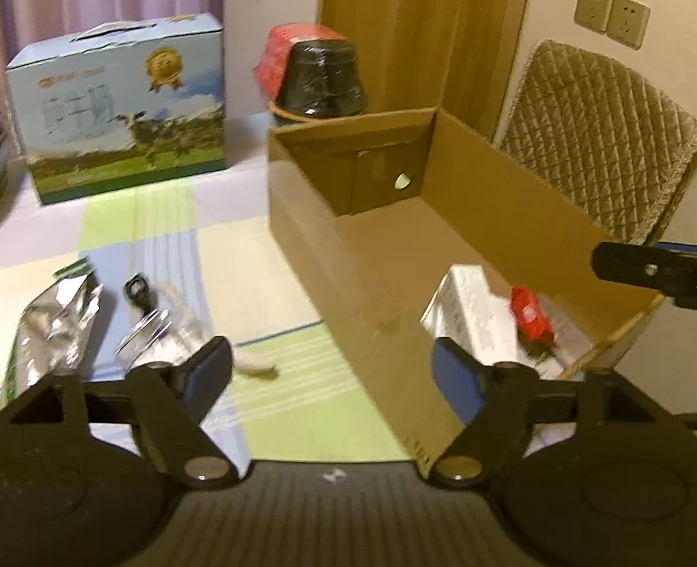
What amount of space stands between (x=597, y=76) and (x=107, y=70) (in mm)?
798

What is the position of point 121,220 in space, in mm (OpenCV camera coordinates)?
(-275, -72, 469)

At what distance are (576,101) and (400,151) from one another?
0.48m

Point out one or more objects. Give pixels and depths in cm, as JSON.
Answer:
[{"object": "open cardboard box", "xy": [307, 219], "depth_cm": 35.5}, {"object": "pale stick", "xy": [256, 362], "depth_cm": 35.4}, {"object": "small red packet", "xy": [529, 314], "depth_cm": 33.0}, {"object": "quilted chair", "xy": [602, 144], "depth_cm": 67.0}, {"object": "blue-green carry carton", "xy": [122, 114], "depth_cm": 43.8}, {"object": "silver foil bag", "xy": [52, 328], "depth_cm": 30.3}]

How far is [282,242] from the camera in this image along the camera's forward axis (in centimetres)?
44.5

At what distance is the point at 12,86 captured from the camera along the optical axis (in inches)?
13.46

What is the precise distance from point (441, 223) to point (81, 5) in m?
1.28

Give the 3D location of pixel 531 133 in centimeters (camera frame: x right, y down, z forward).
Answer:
(38.8, -30.5, 80.9)

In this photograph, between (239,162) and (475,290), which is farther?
(239,162)

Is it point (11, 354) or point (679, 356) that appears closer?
point (11, 354)

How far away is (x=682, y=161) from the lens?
52.8 cm

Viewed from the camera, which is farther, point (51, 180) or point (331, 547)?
point (51, 180)

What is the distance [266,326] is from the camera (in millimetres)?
391

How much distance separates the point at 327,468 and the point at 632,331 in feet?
0.96

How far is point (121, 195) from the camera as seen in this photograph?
19.75 inches

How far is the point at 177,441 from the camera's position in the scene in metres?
0.07

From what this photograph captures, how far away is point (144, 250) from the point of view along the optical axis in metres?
0.44

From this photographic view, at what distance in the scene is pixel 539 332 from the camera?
1.060ft
